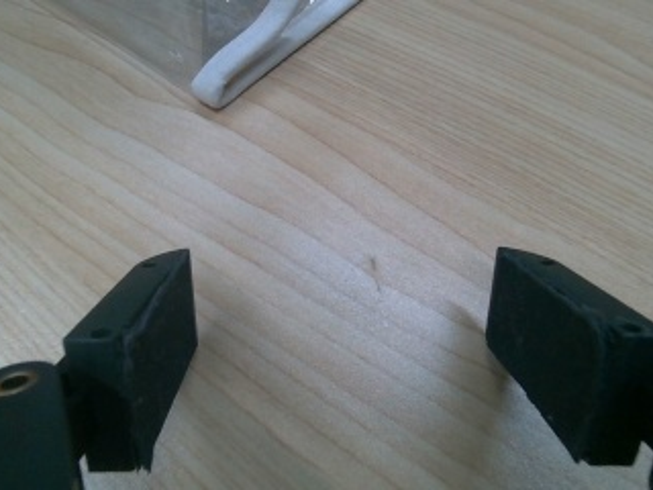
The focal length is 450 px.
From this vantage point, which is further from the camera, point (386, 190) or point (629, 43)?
point (629, 43)

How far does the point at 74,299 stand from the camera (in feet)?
0.35

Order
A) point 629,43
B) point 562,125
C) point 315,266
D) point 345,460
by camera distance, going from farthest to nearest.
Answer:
point 629,43
point 562,125
point 315,266
point 345,460

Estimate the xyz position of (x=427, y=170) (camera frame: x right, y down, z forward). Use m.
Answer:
(0.030, -0.022, 0.132)

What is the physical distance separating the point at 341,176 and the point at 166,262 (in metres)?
0.06

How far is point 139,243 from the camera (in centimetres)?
11.4

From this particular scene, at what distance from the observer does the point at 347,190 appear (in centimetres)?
12.6

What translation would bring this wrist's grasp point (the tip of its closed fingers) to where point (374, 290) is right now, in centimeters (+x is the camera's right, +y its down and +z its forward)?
(0.8, 0.5, -0.1)

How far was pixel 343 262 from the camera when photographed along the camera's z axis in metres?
0.12

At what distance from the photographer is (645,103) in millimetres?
152

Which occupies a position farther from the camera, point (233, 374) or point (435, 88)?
point (435, 88)

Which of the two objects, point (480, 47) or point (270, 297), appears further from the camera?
point (480, 47)

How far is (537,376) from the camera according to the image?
0.08m

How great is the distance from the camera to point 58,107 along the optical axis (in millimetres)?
137

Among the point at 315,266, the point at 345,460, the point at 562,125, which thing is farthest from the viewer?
the point at 562,125

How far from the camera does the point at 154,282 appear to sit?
2.90 inches

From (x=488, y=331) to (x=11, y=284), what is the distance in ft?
0.38

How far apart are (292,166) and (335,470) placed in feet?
0.26

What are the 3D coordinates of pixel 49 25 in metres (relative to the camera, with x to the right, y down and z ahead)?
(-0.102, -0.081, 0.157)

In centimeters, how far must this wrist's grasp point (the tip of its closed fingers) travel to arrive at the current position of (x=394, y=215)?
2.4

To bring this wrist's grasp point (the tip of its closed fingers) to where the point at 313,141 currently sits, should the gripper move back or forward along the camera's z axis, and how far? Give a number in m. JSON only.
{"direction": "forward", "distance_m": 0.023}

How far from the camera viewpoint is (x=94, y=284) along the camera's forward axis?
0.11m

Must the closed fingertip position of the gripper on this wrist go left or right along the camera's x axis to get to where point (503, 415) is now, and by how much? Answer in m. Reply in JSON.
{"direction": "right", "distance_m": 0.035}

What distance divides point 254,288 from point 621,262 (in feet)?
0.32

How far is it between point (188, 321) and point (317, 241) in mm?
43

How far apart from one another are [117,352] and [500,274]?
0.07 metres

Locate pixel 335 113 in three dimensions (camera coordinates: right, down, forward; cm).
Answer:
(0.3, -4.2, 14.2)
